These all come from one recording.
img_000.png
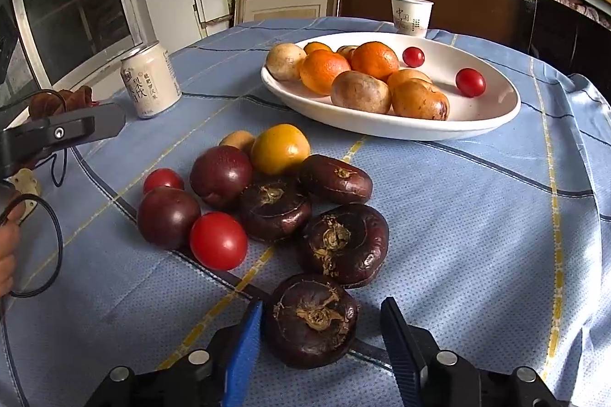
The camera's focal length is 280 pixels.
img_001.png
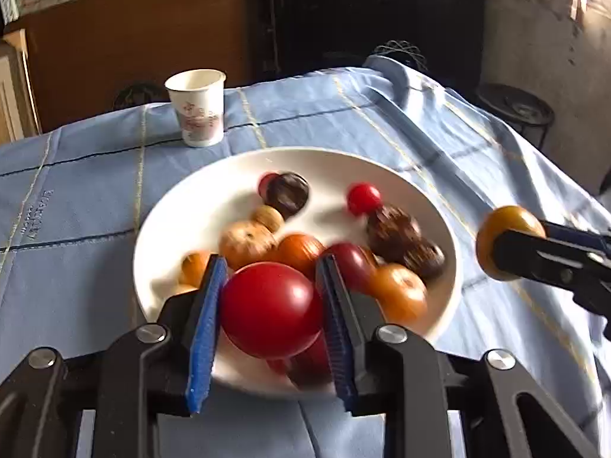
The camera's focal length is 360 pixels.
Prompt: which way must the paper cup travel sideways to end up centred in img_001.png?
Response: right

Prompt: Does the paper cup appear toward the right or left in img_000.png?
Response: right

